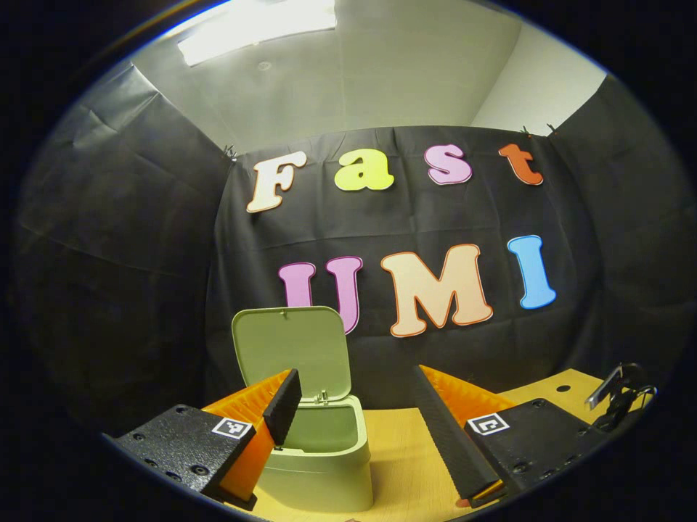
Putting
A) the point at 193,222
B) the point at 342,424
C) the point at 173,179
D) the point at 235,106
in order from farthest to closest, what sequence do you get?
the point at 235,106, the point at 193,222, the point at 173,179, the point at 342,424

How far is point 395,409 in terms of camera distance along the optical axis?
0.62m

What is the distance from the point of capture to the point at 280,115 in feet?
5.58

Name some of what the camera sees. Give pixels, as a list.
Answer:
- metal clip [618,396]
- bright rectangular light panel [256,29]

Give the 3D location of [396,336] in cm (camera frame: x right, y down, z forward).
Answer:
(14.7, 26.9, 67.9)

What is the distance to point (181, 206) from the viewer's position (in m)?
0.66

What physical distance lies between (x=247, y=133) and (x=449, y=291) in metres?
2.38

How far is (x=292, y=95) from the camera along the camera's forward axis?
1482 millimetres

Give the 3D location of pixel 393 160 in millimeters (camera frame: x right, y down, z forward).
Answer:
(179, -460, 840)

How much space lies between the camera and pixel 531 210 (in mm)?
653

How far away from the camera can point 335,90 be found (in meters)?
1.46

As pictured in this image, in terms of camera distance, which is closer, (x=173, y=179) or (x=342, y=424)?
(x=342, y=424)

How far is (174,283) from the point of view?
617 millimetres

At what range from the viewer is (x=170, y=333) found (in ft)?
1.84

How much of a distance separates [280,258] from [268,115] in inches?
72.50

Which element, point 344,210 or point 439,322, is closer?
point 439,322

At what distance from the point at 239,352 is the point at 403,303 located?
514mm

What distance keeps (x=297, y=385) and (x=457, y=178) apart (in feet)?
2.96
